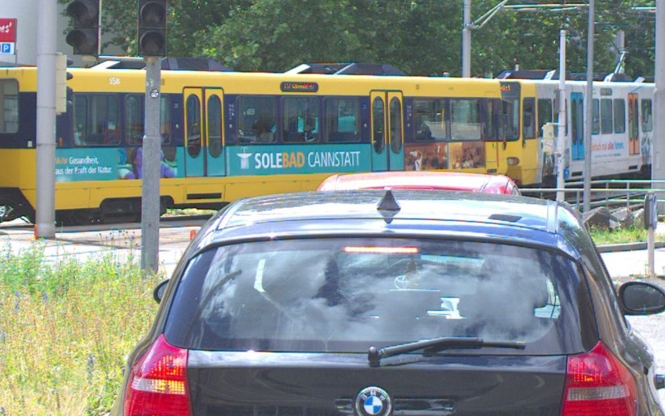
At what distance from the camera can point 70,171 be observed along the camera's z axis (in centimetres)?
4207

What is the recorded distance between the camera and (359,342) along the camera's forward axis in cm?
668

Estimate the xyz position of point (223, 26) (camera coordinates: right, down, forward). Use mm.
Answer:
(-3800, -6254, 78175)

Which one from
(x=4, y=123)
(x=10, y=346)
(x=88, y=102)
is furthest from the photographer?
(x=4, y=123)

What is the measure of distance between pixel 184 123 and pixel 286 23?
22.6 metres

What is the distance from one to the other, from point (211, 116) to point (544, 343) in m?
43.9

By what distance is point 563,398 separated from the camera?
20.1 ft

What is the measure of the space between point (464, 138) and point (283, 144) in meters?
7.73

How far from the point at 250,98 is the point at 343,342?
45.8 meters

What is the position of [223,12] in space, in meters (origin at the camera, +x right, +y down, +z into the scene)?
(-3.82, -6.79, 78.94)

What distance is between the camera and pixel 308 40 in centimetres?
7288

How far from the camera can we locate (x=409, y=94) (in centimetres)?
5731

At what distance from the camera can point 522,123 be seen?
2432 inches

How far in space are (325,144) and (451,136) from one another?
21.2ft

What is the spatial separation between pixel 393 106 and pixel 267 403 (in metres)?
51.1

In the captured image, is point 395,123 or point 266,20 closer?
point 395,123

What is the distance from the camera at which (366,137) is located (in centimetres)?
5631

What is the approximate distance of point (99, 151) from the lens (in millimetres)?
48176

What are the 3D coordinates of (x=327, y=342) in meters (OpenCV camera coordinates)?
(-0.01, 0.39, 6.64)

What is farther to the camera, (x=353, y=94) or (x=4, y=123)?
(x=353, y=94)

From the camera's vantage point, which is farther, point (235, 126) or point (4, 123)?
point (235, 126)

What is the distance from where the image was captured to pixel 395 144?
56849 millimetres

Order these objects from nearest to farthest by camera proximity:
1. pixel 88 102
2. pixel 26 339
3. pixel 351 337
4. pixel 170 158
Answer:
pixel 351 337 → pixel 26 339 → pixel 88 102 → pixel 170 158
